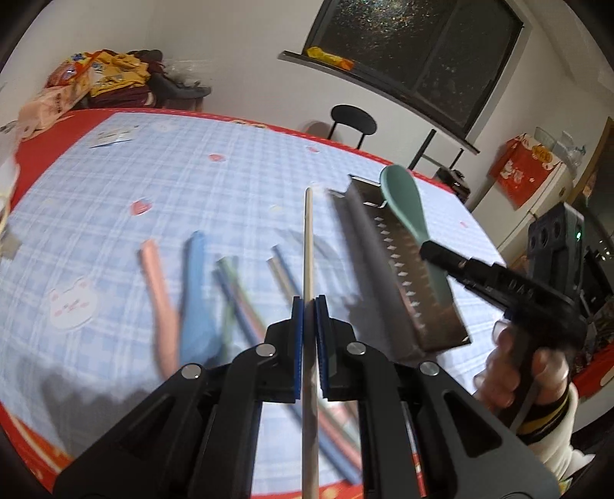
1. How far does the camera sit from point x=271, y=240, in centimetres?
26.1 cm
2. Can you measure point x=348, y=395 to point x=468, y=202, in centimetres?
232.9 cm
3. Tell me how far into the scene point x=398, y=99 sits, measured from the camera. In centimetres, please.
111.6 cm
4. i need the depth for point x=348, y=395
In centimetres, please.
6.5 cm
5. Compute the depth of point x=287, y=50 in camera coordinates. In centimetres, please.
86.8 cm
